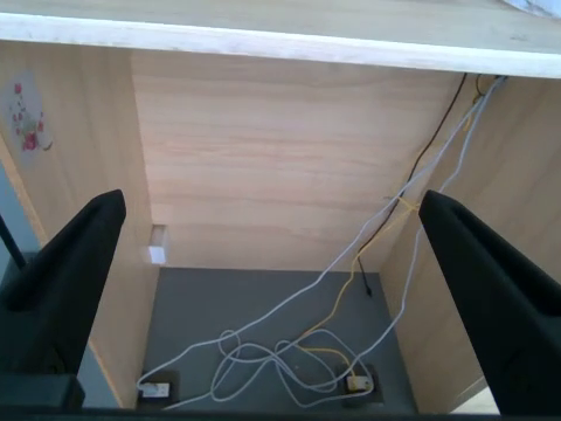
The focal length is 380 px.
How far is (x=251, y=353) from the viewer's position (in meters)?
1.094

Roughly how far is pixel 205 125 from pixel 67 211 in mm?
448

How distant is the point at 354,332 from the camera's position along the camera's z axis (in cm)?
117.9

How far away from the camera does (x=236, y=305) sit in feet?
3.869

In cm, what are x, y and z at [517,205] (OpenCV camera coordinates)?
(44.0, -0.8, 78.4)

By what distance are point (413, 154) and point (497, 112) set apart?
0.206m

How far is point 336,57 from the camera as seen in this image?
0.296 m

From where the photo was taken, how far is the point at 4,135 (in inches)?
13.63

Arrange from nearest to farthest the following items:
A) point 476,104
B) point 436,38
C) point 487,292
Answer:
point 487,292 < point 436,38 < point 476,104

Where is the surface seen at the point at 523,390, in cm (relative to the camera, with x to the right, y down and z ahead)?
(5.2, 3.9, 9.1)

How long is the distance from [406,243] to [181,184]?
644mm

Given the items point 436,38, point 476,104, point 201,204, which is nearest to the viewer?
point 436,38

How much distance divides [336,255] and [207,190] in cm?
47.3

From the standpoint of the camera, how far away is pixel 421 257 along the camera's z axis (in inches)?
42.59

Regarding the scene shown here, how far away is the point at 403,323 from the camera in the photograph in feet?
3.817

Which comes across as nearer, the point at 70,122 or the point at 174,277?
the point at 70,122

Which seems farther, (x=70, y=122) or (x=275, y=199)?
(x=275, y=199)

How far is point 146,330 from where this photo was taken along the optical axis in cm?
106.4

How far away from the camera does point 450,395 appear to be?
955 millimetres

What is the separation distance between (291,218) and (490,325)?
1021 millimetres

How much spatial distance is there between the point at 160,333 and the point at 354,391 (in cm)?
54.8

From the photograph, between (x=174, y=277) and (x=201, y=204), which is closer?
(x=201, y=204)

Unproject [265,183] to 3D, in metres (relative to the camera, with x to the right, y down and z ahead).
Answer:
(-0.034, -0.066, 1.021)
